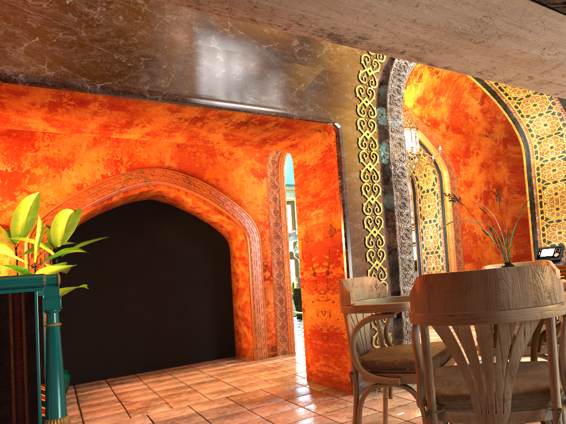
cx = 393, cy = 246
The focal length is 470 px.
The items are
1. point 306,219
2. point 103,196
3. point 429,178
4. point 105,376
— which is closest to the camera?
point 306,219

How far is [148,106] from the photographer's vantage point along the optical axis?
3.86m

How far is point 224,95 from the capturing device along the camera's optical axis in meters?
4.10

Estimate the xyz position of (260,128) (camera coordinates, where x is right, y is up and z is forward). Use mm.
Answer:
(-1370, 1162, 4657)

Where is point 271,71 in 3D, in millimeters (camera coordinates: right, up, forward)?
(-1189, 1621, 4376)

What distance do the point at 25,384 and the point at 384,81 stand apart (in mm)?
4137

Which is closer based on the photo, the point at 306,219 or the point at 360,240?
the point at 360,240

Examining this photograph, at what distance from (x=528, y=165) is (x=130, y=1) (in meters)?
6.29

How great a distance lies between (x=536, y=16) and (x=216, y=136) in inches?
133

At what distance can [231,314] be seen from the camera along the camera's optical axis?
7.89 metres

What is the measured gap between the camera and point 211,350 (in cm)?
765

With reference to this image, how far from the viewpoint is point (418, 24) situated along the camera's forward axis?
2447mm

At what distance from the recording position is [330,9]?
224cm

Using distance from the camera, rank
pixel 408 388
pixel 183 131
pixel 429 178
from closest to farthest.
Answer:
1. pixel 408 388
2. pixel 183 131
3. pixel 429 178

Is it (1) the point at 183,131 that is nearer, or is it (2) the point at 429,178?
(1) the point at 183,131

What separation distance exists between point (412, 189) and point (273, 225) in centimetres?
407

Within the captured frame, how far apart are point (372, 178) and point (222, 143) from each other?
1671mm

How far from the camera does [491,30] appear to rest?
8.66 ft

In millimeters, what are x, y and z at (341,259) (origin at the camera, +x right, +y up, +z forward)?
(-549, -142, 4751)

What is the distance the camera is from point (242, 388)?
5.38 m

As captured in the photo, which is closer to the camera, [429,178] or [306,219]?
[306,219]

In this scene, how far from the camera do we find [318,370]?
524 centimetres

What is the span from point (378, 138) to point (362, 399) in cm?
300
